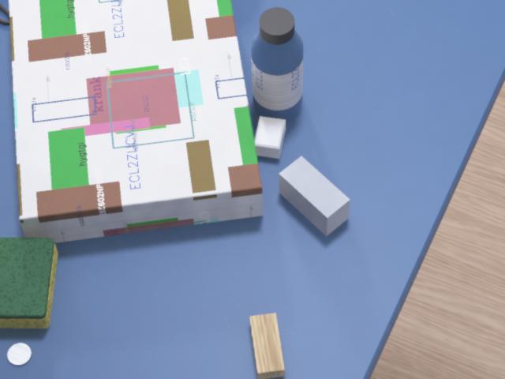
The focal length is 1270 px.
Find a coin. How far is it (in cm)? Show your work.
Position in the image: (19, 354)
Endpoints: (10, 363), (27, 346)
Size in pixels = √((27 − 10)² + (363 − 346)²) = 24 px
Physical size ≈ 1.9 cm
Depth = focal length × physical size ÷ size in pixels = 1270 × 1.9 ÷ 24 = 100.5 cm
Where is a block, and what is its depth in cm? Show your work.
Position in the image: (267, 346)
Endpoints: (253, 348), (280, 344)
Size in pixels = √((280 − 253)² + (348 − 344)²) = 27 px
Physical size ≈ 2.2 cm
Depth = focal length × physical size ÷ size in pixels = 1270 × 2.2 ÷ 27 = 103.5 cm
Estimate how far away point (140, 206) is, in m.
1.057
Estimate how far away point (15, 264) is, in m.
1.051
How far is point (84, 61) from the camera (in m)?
1.131
